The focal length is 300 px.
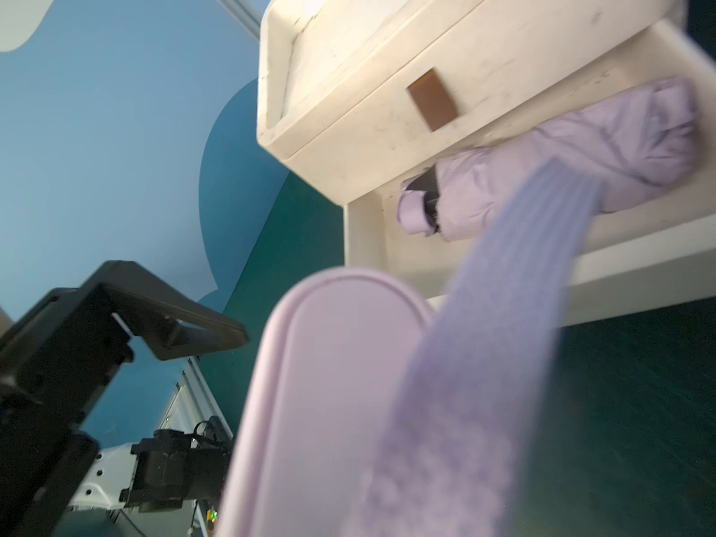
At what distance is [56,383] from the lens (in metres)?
0.125

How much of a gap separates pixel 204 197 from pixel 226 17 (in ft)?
1.209

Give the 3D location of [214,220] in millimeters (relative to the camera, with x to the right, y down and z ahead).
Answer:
(-348, -108, 691)

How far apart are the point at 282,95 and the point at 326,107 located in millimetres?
89

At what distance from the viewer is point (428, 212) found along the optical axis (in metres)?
0.271

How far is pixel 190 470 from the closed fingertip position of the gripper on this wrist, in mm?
501

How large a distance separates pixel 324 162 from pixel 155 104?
551mm

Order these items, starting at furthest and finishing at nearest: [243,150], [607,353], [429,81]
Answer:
[243,150]
[607,353]
[429,81]

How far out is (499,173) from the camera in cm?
23.3

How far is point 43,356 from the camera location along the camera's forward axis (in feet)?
0.388

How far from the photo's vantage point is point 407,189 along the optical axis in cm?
27.6

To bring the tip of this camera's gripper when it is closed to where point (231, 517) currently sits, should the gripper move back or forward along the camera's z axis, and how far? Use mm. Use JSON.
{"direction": "back", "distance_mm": 29}

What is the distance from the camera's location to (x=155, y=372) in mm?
699

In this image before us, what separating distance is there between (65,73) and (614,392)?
86.6 centimetres

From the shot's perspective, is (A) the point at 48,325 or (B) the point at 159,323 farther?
(B) the point at 159,323

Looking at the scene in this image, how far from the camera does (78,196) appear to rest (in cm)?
52.4

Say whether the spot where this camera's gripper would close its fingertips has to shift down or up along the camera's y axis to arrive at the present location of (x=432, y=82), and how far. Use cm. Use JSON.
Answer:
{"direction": "up", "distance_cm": 16.2}

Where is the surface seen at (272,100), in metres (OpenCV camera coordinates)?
(-0.079, -0.144, 0.264)

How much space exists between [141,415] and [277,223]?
554 mm

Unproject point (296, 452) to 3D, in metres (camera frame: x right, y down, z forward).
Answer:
(-0.016, 0.042, 0.075)

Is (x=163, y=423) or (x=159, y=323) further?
(x=163, y=423)

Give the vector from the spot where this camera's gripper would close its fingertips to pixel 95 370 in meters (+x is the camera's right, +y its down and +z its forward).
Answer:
(-0.127, 0.002, 0.048)

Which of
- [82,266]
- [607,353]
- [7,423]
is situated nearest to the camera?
[7,423]

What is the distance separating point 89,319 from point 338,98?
19.5 cm

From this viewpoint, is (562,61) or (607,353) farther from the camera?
(607,353)

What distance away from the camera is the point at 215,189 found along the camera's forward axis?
677mm

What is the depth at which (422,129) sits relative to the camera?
23.6 centimetres
